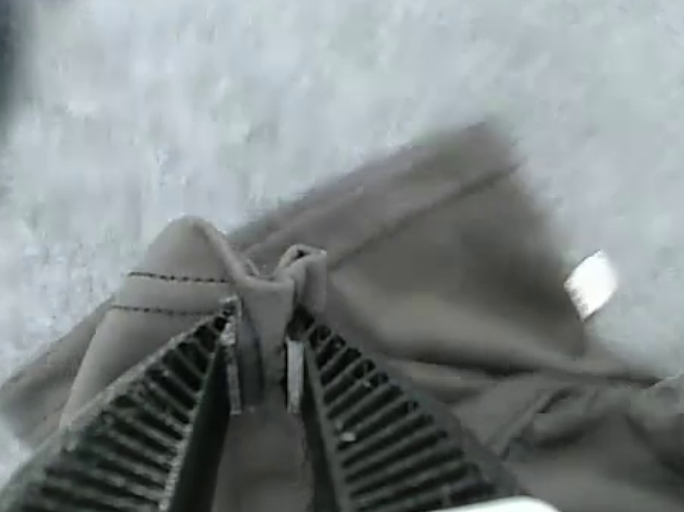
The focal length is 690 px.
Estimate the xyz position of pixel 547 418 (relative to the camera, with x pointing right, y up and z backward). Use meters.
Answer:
(0.059, -0.046, -0.207)

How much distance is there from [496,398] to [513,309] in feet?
0.109

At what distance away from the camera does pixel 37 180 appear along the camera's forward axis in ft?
0.651

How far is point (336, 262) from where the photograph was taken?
216 mm

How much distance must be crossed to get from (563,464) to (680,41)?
0.513 ft

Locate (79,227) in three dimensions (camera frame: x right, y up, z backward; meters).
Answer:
(-0.078, 0.008, -0.200)

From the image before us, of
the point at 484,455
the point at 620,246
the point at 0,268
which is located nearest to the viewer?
the point at 484,455

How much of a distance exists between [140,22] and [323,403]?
0.154 meters

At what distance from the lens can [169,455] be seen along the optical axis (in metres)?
0.092

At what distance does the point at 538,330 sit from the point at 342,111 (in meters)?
0.095

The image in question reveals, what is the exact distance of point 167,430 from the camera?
3.81 inches

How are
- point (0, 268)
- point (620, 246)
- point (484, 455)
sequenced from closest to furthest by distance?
point (484, 455) → point (0, 268) → point (620, 246)

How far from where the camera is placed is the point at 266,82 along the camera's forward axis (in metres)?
0.217

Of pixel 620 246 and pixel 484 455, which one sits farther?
pixel 620 246

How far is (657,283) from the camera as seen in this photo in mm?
243

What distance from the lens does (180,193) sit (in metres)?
0.208

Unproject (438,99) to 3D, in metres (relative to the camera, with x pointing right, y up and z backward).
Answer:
(0.032, 0.052, -0.230)

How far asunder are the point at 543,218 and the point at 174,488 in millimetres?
178

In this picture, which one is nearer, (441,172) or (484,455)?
(484,455)

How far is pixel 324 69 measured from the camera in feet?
0.728

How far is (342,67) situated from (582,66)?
0.283 ft

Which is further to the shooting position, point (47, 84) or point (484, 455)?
point (47, 84)

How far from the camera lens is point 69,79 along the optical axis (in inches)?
7.98
